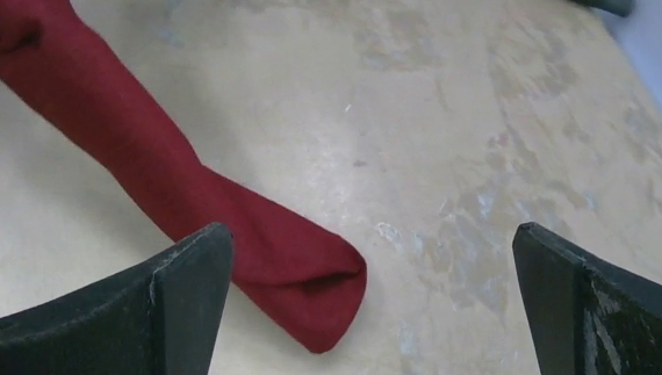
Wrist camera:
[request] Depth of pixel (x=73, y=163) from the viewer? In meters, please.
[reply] About 0.368m from the camera.
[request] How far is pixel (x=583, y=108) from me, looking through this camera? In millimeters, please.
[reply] 470mm.
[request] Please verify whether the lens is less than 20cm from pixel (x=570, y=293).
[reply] yes
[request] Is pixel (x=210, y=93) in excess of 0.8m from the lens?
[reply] no
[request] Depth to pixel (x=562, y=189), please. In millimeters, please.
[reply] About 425mm.
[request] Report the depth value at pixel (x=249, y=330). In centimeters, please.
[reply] Depth: 33.7cm.
